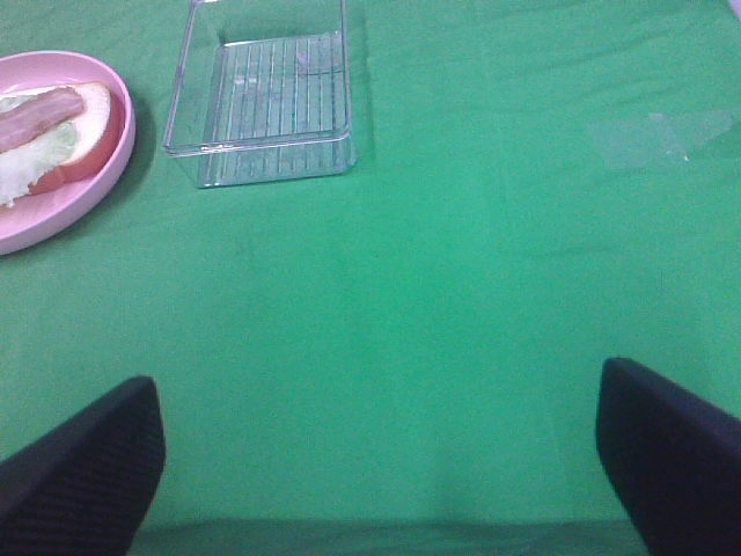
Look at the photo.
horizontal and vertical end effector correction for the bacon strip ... Left by 23.5 cm / up by 2.1 cm.
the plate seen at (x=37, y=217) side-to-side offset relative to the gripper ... Left by 23.6 cm.
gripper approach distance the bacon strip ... 37.1 cm.
